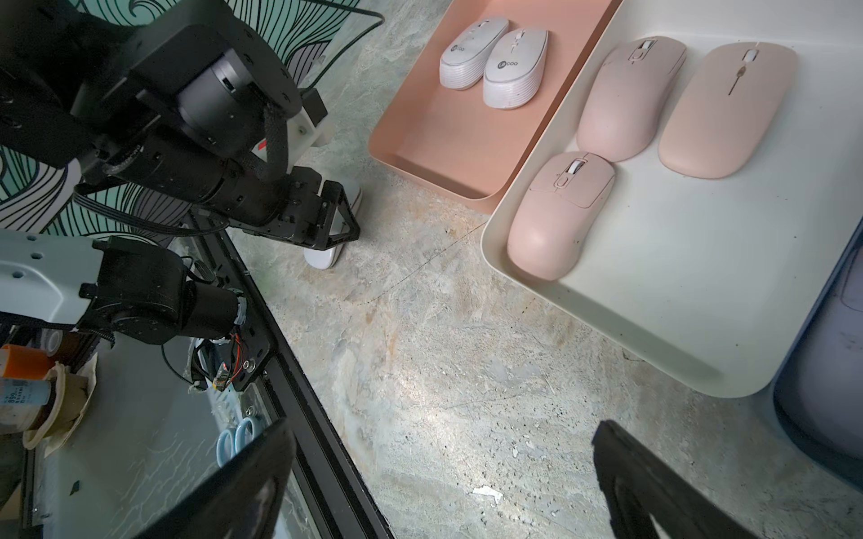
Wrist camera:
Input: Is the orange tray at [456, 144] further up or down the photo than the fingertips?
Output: up
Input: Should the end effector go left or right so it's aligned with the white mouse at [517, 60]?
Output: right
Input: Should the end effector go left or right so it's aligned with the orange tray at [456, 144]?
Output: right
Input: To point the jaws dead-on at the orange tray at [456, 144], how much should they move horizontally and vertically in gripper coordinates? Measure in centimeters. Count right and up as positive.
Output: (1.9, 5.0)
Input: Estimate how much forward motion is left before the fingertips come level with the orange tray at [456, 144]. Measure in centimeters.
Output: 30.8
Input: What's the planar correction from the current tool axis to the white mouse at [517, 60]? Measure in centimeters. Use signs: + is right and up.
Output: (7.7, 12.5)
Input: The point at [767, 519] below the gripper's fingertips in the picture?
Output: yes
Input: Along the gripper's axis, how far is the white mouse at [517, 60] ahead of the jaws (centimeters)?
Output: 29.7
